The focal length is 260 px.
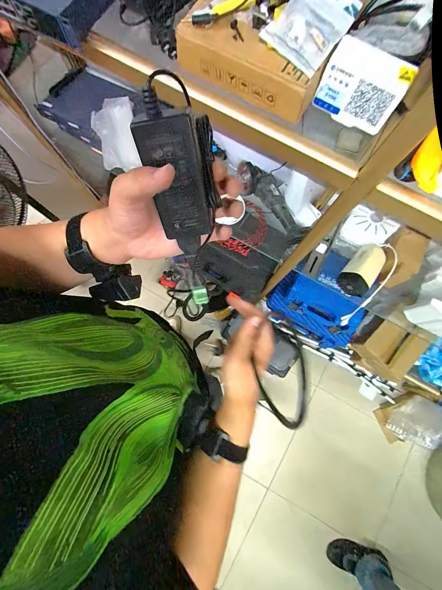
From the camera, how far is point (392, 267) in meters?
0.789

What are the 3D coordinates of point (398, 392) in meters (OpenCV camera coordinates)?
(1.019, 0.556, 1.462)

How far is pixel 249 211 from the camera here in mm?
1166

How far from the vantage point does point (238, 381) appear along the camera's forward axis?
1.096 feet

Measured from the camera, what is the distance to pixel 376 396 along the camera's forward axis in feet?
4.797

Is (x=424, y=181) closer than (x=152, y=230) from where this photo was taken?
No

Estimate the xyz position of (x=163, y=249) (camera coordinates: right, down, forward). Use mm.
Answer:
(-64, -50, 286)

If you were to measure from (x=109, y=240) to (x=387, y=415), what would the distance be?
1712 mm

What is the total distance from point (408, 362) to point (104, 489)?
1200 mm

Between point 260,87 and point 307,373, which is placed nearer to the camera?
point 260,87

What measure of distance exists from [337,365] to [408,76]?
4.628ft

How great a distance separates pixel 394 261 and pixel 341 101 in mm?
553

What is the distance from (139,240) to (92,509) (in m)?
0.230

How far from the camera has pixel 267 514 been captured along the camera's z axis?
1621 mm

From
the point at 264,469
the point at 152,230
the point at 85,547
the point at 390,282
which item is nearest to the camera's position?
the point at 85,547

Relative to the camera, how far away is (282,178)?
87.8 cm

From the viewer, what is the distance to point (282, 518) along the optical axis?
5.198ft

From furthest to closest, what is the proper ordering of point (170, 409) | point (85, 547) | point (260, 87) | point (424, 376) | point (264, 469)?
point (264, 469), point (424, 376), point (260, 87), point (170, 409), point (85, 547)

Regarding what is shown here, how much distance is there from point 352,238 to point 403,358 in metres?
0.559

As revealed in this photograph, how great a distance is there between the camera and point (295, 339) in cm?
149.1

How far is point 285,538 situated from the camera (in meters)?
1.534

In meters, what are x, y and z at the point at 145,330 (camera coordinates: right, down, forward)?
(-0.115, 0.054, 0.392)

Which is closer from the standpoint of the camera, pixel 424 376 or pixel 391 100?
pixel 391 100
